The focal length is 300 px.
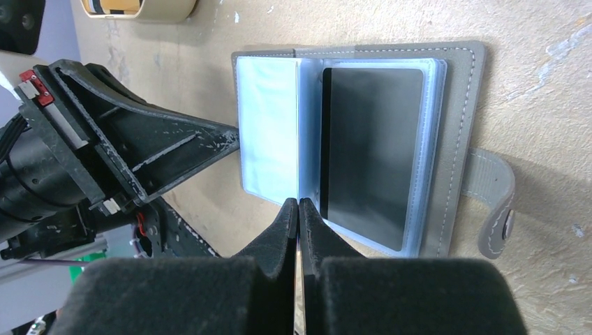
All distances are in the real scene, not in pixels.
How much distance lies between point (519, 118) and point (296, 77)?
0.101m

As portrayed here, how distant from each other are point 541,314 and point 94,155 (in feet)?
0.826

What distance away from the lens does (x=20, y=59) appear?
18.5cm

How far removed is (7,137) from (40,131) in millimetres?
34

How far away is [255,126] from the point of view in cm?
18.9

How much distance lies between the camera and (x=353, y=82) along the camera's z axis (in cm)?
15.5

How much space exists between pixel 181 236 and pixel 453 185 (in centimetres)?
33.6

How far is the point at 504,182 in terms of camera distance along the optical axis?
12.0 cm

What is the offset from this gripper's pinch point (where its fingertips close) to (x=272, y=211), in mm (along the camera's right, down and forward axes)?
(-21, 15, 88)

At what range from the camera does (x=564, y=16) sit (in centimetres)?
9.9

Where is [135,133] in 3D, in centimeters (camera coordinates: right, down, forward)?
(-10.9, -2.6, 19.7)

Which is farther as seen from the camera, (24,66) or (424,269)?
(24,66)

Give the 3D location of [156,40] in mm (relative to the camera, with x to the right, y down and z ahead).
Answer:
(-151, -138, 312)

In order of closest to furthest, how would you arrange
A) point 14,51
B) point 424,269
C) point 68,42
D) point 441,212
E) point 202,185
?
point 424,269 → point 441,212 → point 14,51 → point 202,185 → point 68,42

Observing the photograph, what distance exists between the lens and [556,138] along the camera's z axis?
107 millimetres

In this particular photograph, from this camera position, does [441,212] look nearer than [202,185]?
Yes

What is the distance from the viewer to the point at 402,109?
14.1cm

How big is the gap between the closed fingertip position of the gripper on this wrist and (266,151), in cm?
5.2

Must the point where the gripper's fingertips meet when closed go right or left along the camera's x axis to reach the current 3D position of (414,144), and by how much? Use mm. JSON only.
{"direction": "right", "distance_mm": 54}

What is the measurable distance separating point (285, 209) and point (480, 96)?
91 millimetres

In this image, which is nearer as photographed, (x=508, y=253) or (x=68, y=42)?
(x=508, y=253)

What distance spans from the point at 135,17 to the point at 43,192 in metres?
0.140

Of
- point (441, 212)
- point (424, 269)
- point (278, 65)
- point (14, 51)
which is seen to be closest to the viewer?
point (424, 269)

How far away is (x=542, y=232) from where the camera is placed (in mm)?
116

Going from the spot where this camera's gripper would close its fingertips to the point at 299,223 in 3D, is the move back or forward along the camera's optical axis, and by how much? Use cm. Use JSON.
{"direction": "back", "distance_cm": 3.9}

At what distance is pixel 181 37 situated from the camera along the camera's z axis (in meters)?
0.274

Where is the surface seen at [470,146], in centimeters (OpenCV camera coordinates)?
(7.2, -1.1, 12.7)
